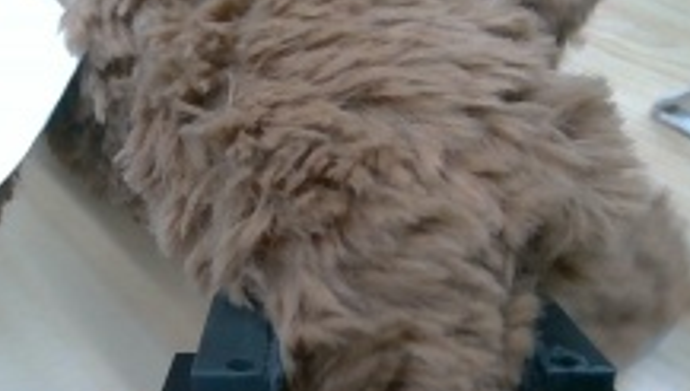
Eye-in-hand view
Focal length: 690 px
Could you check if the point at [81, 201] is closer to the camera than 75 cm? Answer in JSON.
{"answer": true}
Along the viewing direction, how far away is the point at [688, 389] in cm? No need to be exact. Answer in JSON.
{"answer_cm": 23}
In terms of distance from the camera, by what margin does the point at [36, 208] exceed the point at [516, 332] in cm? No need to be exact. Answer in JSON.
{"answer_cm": 23}
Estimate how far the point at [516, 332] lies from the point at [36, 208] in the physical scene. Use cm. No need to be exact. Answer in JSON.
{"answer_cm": 29}
